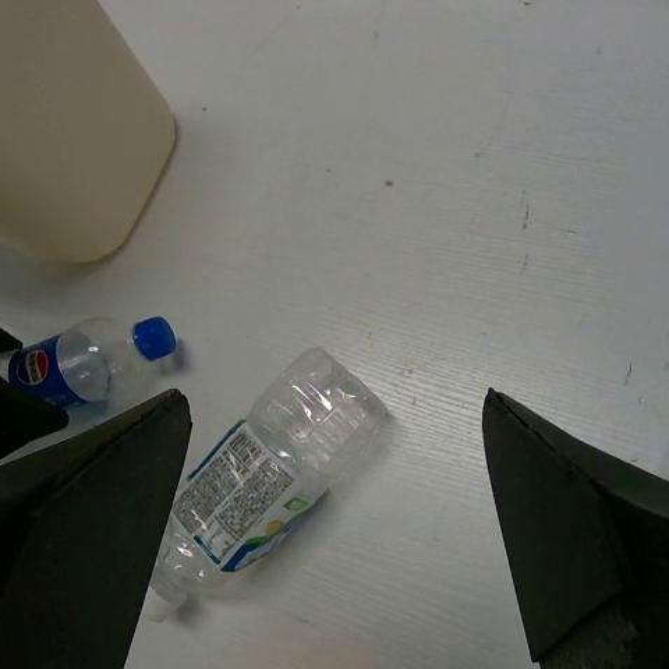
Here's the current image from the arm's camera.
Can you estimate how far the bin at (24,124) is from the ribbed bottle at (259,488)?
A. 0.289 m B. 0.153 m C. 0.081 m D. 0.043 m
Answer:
A. 0.289 m
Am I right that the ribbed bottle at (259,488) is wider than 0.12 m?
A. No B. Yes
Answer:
A. No
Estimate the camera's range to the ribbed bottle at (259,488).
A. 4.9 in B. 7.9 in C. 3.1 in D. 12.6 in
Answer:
D. 12.6 in
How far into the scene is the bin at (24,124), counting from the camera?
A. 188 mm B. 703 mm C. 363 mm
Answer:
C. 363 mm
